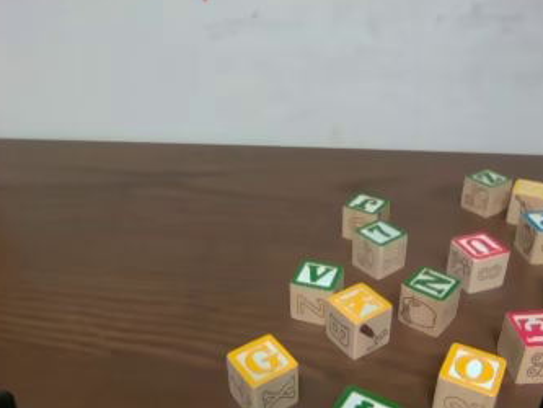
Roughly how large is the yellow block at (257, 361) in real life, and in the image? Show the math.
Physical size ≈ 2.8 cm
Edge pixels: (238, 371), (283, 349)
Size in pixels = √((283 - 238)² + (371 - 349)²) = 50 px
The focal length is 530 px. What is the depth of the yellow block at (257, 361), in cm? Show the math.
Distance from the camera = focal length · physical size / size in pixels = 530 · 2.8 / 50 = 29.7 cm
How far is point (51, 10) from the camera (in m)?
0.596
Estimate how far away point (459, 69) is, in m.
0.550
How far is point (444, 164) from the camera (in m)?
0.566
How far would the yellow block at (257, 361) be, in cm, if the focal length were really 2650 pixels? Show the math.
Distance from the camera = focal length · physical size / size in pixels = 2650 · 2.8 / 50 = 148.4 cm
